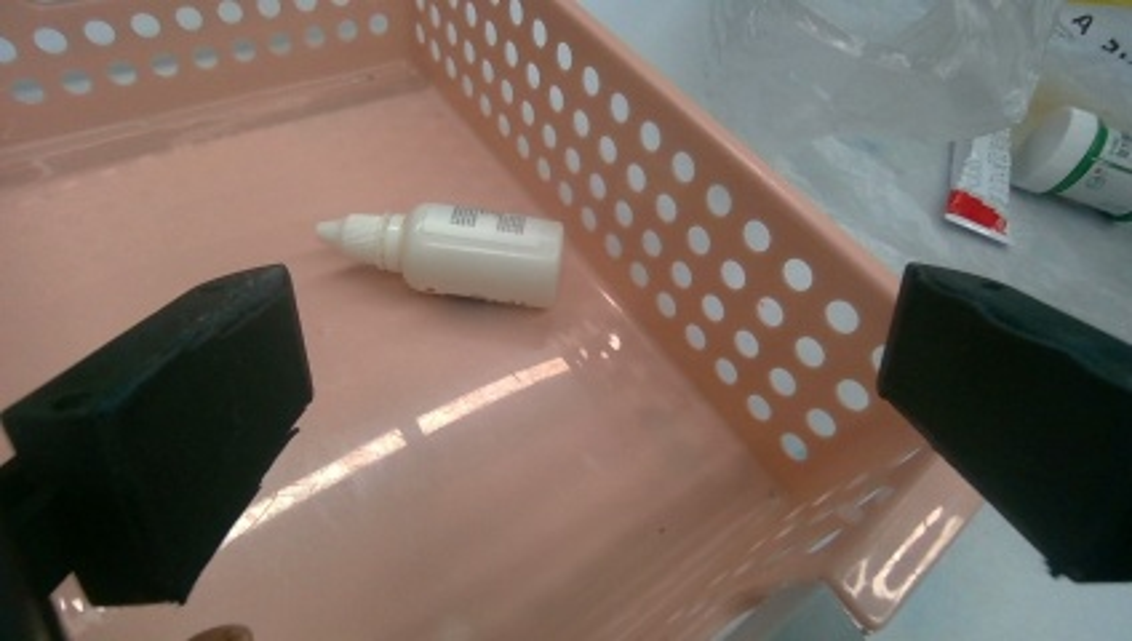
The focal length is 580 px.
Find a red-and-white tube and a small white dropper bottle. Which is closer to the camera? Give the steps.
Red-and-white tube: at (978, 188), depth ≈ 27.8 cm
Small white dropper bottle: at (468, 252), depth ≈ 18.9 cm
Depths: 18.9 < 27.8
Answer: small white dropper bottle
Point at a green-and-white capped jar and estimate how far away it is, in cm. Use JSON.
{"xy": [1082, 161], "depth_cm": 27.1}
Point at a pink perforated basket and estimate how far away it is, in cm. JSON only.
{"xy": [695, 201], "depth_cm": 16.6}
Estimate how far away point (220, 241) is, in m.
0.211
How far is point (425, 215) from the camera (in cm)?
19.1
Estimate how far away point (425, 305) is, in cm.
20.7
